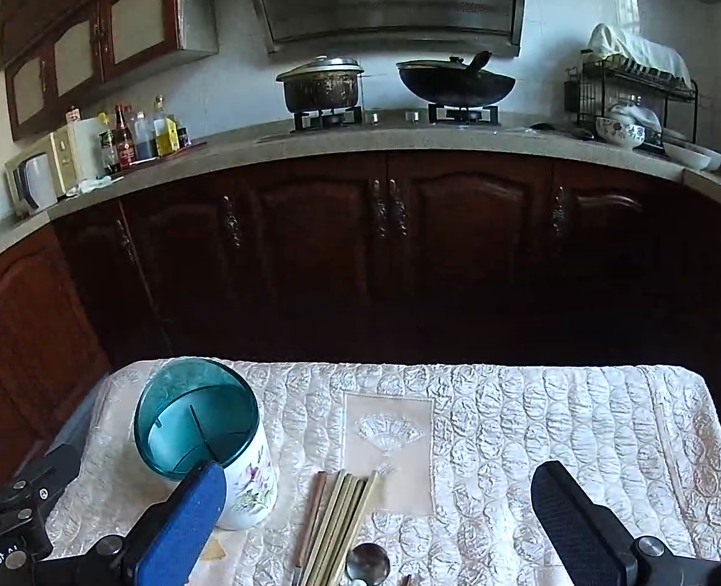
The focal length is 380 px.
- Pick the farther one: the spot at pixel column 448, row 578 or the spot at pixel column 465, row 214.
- The spot at pixel column 465, row 214
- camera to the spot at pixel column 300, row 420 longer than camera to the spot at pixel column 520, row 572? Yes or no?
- Yes
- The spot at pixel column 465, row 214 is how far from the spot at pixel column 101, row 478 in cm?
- 90.9 cm
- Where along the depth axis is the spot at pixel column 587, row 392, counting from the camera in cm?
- 38.3 cm
